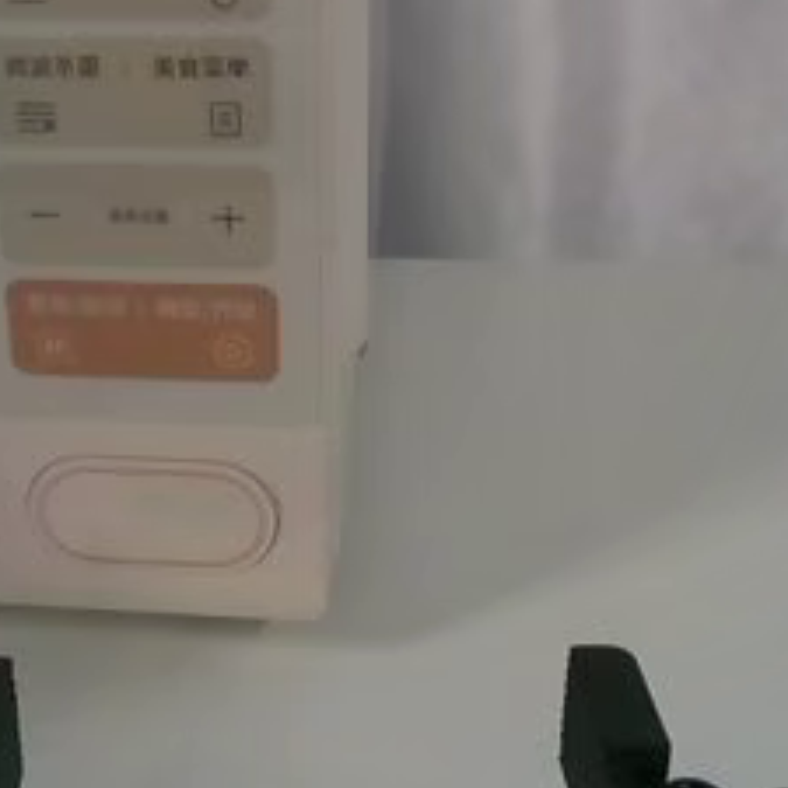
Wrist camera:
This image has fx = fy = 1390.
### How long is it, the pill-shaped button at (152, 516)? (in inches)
2.2 in

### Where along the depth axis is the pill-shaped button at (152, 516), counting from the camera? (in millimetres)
315 mm

